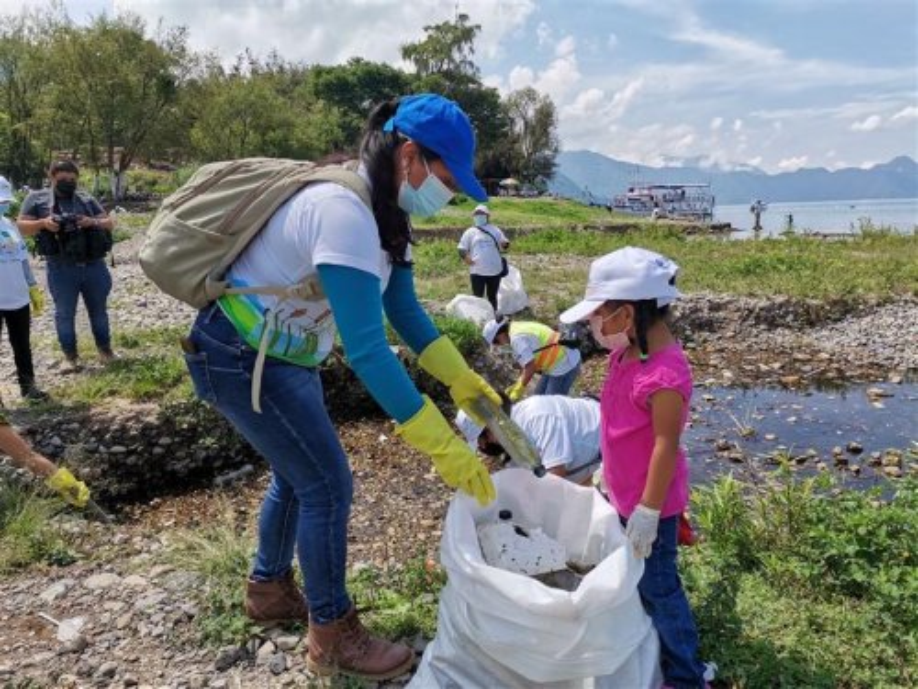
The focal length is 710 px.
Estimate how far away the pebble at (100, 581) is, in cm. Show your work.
Endpoints: (83, 584), (120, 578)
Physical size ~ 17.5 cm
Size in pixels = sqrt((120 - 83)**2 + (584 - 578)**2) = 37 px
Distance = focal length * physical size / size in pixels = 710 * 17.5 / 37 = 335.8 cm
